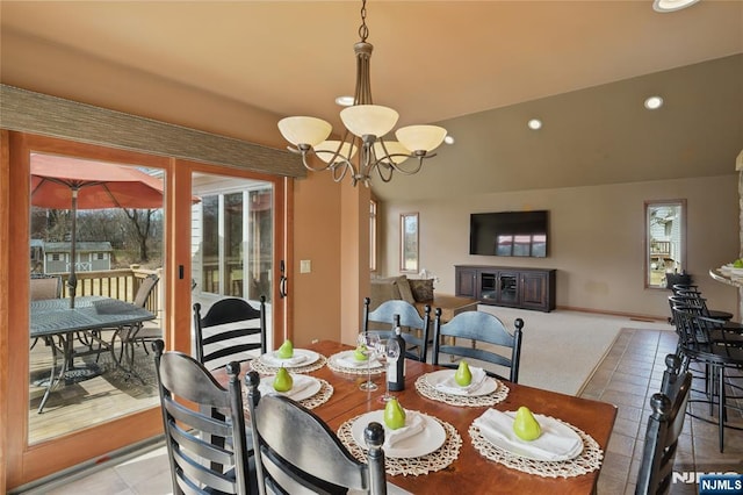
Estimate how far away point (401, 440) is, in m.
1.235
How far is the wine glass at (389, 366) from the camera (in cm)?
163.2
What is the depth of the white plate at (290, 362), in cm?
204.3
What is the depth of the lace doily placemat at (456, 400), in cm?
159.8
